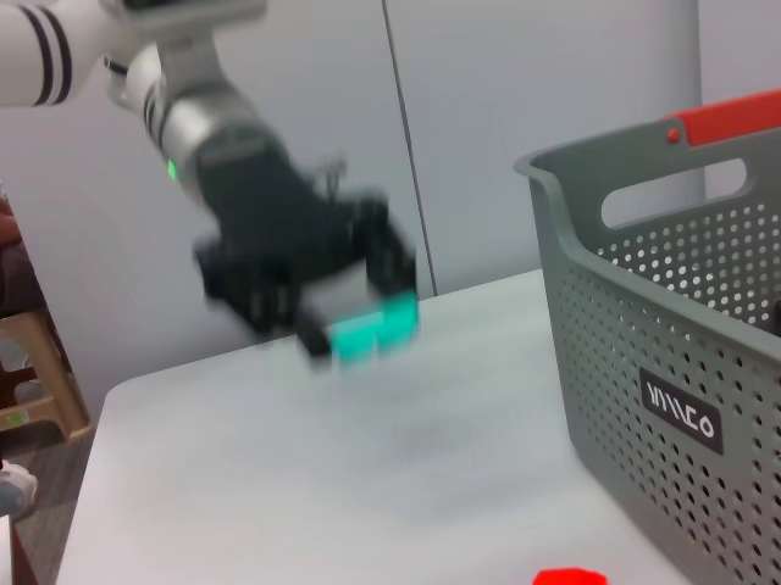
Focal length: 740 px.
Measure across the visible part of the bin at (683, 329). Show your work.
Physical size ≈ 25.2 cm
Opposite edges: (647, 123), (647, 536)
Size in the image = 536 - 123 = 413 px
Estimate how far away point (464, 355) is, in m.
0.656
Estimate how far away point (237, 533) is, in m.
0.479
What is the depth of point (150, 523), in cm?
50.9
